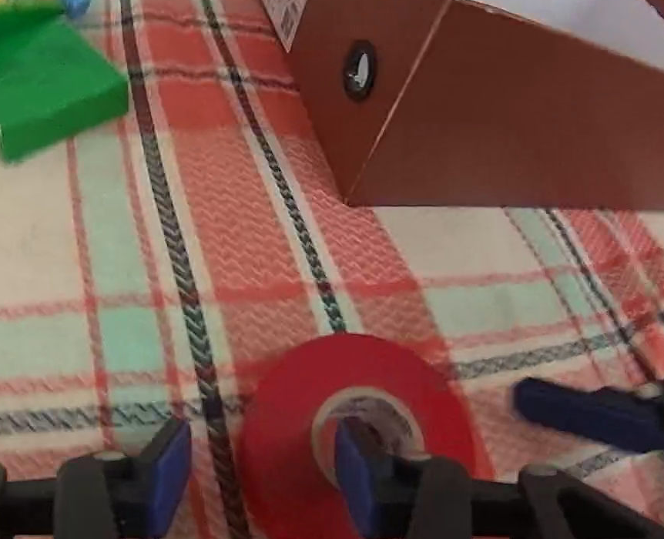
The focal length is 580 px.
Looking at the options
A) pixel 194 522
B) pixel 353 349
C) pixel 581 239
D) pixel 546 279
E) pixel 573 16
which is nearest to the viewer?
pixel 194 522

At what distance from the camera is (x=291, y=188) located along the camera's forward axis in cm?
23.0

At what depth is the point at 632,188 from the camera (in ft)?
0.978

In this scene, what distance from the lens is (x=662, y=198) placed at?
0.325 metres

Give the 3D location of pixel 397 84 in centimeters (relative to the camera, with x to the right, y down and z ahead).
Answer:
(2.4, -6.5, 19.4)

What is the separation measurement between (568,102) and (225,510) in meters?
0.196

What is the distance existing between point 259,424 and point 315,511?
28 millimetres

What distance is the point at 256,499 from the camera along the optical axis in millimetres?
145

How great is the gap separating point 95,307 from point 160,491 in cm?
9.4

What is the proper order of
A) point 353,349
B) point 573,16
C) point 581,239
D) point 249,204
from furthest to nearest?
point 573,16 → point 581,239 → point 249,204 → point 353,349

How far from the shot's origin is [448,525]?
0.078 meters

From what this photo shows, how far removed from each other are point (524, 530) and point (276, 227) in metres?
0.153

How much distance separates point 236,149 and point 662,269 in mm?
251

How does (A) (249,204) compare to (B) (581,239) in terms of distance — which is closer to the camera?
(A) (249,204)

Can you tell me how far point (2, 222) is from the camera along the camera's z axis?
0.583 feet

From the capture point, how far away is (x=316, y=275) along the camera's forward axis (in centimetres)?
20.9

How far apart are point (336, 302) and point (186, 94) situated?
117 mm

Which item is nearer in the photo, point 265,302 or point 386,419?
point 386,419

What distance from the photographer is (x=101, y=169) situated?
205 mm

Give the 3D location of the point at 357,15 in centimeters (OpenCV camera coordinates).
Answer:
(1.2, -10.2, 21.6)

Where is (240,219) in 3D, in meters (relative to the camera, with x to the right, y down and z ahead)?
(-0.034, -0.019, 0.212)

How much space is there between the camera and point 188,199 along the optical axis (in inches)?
8.25

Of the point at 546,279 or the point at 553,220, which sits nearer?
the point at 546,279
